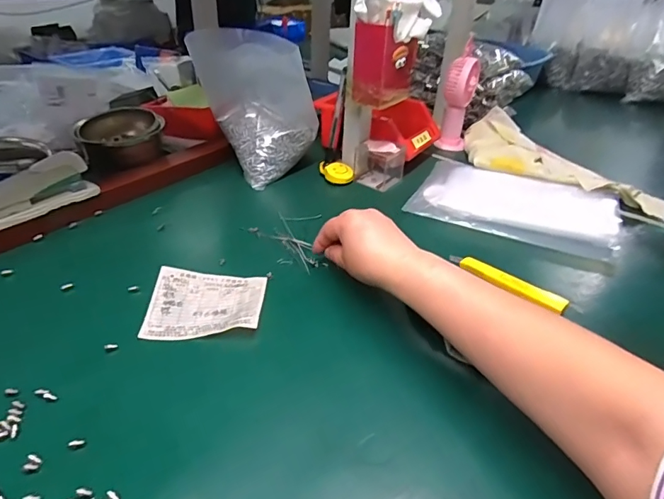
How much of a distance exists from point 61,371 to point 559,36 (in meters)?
1.476

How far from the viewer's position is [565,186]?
0.640 meters

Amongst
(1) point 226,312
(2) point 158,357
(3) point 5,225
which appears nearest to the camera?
(2) point 158,357

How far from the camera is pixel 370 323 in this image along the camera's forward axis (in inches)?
16.90

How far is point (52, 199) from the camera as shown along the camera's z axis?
1.759 feet

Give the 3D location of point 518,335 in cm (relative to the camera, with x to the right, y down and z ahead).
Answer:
(12.7, 5.9, 30.9)

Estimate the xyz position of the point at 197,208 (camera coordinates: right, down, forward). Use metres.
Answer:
(-0.181, -0.056, 0.613)

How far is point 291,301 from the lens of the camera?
0.458 meters

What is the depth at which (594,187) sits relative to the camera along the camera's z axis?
25.01 inches

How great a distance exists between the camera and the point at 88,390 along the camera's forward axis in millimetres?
365

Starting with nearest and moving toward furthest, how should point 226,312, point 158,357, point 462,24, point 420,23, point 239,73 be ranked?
point 158,357 < point 226,312 < point 420,23 < point 239,73 < point 462,24

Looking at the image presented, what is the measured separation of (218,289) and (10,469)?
0.218 meters

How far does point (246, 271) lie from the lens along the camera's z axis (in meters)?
0.497

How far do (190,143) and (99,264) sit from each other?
0.306 m

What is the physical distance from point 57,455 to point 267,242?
29.7 cm

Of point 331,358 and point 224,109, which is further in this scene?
point 224,109

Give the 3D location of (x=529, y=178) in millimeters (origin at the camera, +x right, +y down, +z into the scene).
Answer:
(282, -101, 646)

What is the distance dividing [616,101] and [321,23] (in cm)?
79.0

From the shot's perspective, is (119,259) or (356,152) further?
(356,152)

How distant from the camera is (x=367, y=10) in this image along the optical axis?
554mm

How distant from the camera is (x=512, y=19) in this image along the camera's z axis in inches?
59.56

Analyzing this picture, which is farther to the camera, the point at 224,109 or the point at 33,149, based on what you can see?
the point at 224,109

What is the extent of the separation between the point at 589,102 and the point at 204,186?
110.4 cm
